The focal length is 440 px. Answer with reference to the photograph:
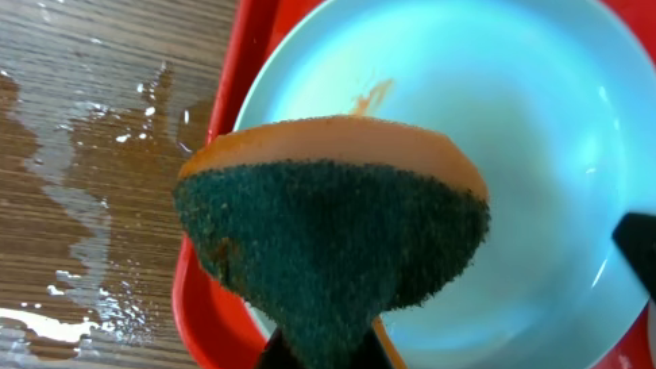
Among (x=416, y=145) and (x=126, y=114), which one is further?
(x=126, y=114)

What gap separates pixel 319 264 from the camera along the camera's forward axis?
0.236 ft

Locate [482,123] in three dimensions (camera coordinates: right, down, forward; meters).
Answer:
(0.067, -0.026, 0.189)

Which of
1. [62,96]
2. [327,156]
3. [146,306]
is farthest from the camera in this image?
[146,306]

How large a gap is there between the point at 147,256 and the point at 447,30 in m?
0.16

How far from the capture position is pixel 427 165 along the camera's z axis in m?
0.07

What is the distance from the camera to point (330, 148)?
0.241 ft

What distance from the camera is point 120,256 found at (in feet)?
0.61

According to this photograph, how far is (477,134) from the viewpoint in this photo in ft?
0.62

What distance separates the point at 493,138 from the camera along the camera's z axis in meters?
0.19

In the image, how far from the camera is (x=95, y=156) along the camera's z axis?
17.6cm

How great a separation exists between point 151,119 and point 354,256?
0.440ft

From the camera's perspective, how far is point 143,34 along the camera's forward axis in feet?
0.56

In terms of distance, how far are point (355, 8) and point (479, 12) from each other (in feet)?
0.17

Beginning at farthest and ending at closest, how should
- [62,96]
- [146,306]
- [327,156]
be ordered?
[146,306]
[62,96]
[327,156]

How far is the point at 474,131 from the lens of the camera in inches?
7.42

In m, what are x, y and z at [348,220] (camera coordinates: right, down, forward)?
(0.003, 0.006, 0.071)

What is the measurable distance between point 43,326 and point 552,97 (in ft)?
0.79

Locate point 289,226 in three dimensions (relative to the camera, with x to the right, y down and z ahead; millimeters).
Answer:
(-6, 7, 72)

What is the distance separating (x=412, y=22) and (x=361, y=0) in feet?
0.08

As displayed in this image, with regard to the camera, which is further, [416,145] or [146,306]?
[146,306]

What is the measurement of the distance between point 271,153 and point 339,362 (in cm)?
3.7

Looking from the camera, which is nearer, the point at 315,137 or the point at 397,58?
the point at 315,137
